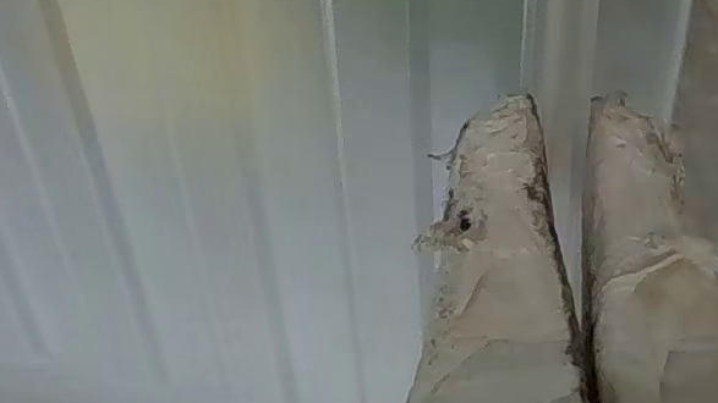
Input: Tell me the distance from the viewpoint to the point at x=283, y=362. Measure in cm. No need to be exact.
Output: 35 centimeters
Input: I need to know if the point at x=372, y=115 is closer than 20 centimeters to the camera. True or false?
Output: false
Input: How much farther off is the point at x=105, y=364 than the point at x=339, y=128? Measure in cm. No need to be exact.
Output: 9 centimeters
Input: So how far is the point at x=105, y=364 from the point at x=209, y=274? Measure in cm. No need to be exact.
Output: 8 centimeters
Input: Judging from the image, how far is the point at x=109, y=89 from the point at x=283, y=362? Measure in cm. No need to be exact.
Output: 13 centimeters
